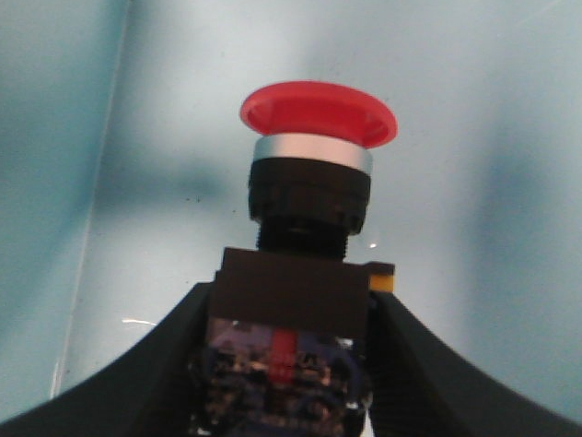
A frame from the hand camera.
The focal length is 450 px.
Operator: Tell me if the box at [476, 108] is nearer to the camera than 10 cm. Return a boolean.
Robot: False
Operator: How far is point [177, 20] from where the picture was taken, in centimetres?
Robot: Depth: 19.7 cm.
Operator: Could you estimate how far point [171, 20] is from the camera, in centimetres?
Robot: Somewhere near 19.7 cm.
